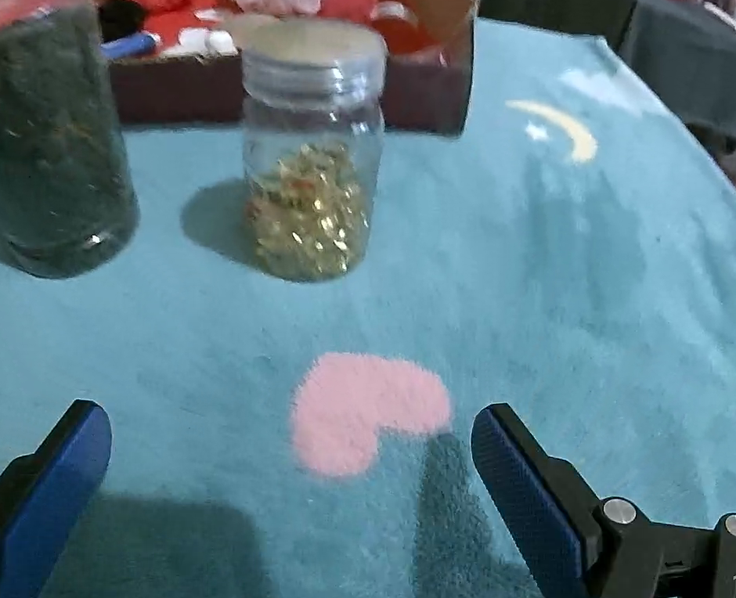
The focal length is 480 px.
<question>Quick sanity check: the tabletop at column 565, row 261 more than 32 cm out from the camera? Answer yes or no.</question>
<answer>no</answer>
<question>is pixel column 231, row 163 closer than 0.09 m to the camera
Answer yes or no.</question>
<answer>no</answer>
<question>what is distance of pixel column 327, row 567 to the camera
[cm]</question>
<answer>about 10.5 cm</answer>
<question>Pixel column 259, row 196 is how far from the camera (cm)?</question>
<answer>about 14.4 cm</answer>
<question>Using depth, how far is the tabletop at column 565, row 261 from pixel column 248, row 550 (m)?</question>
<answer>about 0.155 m</answer>
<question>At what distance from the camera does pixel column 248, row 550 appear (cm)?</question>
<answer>about 10.5 cm</answer>
